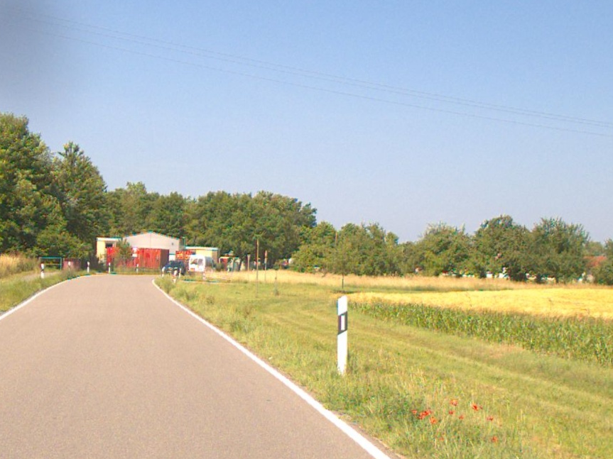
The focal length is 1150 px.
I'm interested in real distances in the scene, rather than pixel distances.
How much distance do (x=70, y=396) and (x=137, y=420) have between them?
2.40m

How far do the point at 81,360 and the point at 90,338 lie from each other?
5.45m

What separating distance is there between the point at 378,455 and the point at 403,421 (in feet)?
3.32

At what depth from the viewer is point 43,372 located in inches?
629

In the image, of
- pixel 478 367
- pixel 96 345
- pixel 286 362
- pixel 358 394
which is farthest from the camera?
pixel 478 367

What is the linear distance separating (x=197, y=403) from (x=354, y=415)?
6.43 ft

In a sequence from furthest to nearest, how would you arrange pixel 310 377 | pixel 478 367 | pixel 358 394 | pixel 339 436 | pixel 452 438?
pixel 478 367 → pixel 310 377 → pixel 358 394 → pixel 339 436 → pixel 452 438

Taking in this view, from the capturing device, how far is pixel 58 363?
17231 millimetres

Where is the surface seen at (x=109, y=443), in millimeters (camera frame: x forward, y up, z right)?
(9836, -1772, -1707)

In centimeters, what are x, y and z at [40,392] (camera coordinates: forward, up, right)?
(1350, -187, -318)

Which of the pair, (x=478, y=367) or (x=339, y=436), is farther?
(x=478, y=367)

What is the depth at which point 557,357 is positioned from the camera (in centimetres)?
2893

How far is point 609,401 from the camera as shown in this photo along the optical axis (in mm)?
20562

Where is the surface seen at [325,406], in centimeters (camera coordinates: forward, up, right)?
(1274, -188, 21)

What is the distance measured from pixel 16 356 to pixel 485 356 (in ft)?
51.5

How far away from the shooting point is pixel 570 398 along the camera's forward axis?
68.9 feet

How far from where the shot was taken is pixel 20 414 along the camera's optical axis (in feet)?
37.7

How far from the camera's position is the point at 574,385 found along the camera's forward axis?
23928mm

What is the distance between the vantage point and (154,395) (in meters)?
13.5

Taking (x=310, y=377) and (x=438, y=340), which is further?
(x=438, y=340)

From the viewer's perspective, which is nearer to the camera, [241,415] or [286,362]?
[241,415]

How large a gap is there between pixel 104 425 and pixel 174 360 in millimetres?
7789

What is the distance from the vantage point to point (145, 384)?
14.8 meters
